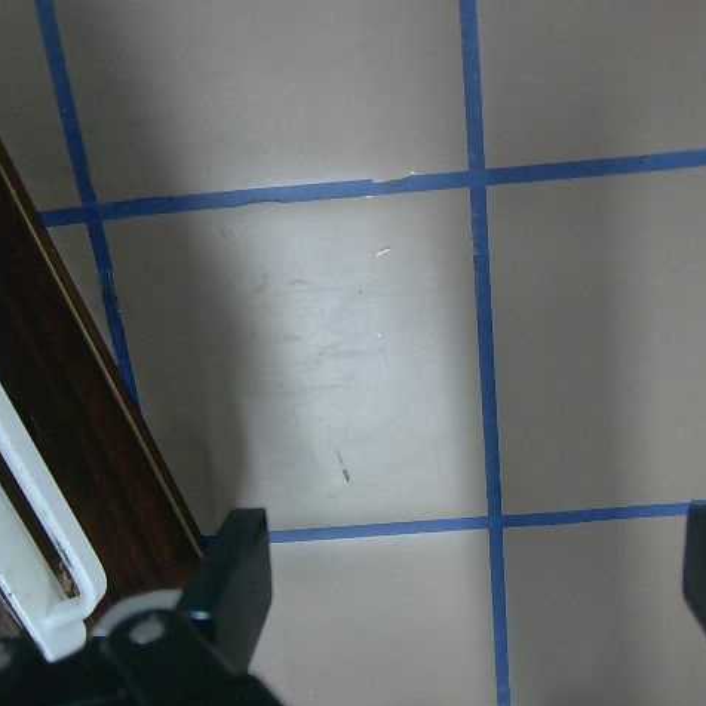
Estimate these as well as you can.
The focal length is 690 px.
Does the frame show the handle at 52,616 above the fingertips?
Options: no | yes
no
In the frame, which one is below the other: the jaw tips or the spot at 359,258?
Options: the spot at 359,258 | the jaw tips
the jaw tips
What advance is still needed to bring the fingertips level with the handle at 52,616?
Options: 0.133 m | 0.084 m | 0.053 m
0.133 m
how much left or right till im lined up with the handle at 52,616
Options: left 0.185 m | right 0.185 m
left 0.185 m
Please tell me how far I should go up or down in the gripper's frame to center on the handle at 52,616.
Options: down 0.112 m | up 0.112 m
down 0.112 m
